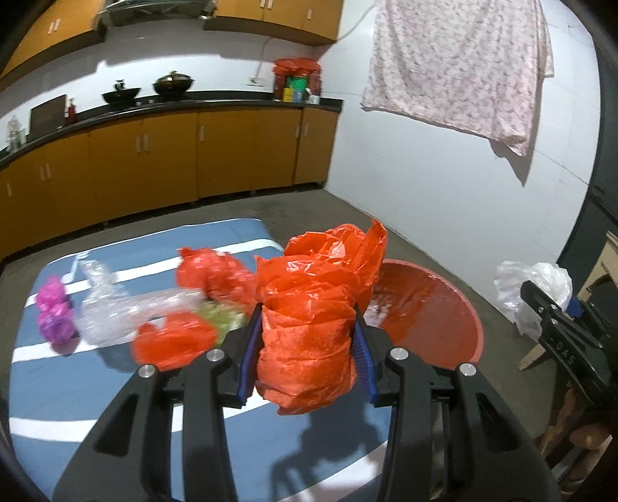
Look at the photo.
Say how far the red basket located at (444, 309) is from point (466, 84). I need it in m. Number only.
1.324
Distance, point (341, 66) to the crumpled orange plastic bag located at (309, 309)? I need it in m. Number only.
2.225
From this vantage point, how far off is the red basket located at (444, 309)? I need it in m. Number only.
0.419
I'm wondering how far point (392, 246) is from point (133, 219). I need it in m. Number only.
1.827
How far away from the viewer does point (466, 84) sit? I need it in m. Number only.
0.867
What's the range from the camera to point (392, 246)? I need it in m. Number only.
1.498
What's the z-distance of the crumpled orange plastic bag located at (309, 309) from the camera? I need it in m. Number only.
0.091
